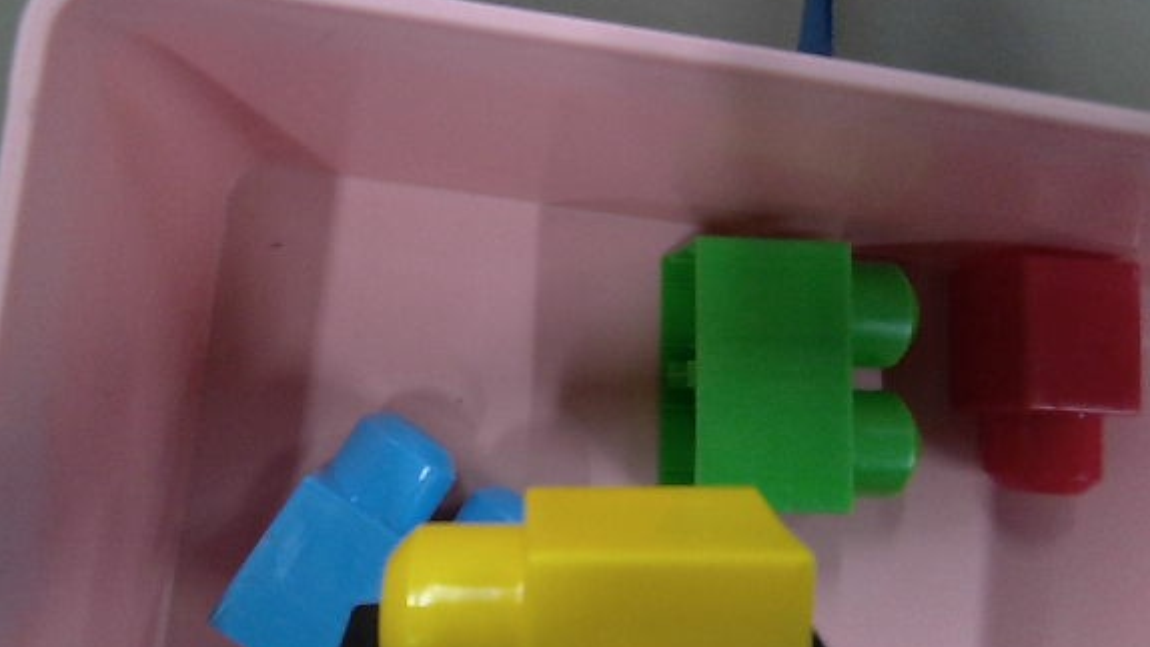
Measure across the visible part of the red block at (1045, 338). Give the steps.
Physical span: about 6.0 cm
Endpoints: (1045, 253), (1045, 491)
Span in the image = 491 - 253 = 238 px
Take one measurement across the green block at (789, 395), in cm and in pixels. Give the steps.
Physical span: about 6.0 cm
Endpoints: (788, 511), (792, 241)
Span in the image = sqrt((792 - 788)^2 + (511 - 241)^2) = 270 px
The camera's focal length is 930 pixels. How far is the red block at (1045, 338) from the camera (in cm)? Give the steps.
Distance from the camera = focal length * physical span / span in the image = 930 * 6.0 / 238 = 23.4 cm
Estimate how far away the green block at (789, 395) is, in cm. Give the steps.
Distance from the camera = focal length * physical span / span in the image = 930 * 6.0 / 270 = 20.7 cm
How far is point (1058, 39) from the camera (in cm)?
25.5
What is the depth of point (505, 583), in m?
0.128
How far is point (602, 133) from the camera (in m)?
0.182
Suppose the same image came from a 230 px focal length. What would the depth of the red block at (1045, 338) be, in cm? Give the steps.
Distance from the camera = focal length * physical span / span in the image = 230 * 6.0 / 238 = 5.8 cm
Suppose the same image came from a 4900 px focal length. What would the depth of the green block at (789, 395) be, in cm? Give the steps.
Distance from the camera = focal length * physical span / span in the image = 4900 * 6.0 / 270 = 108.9 cm
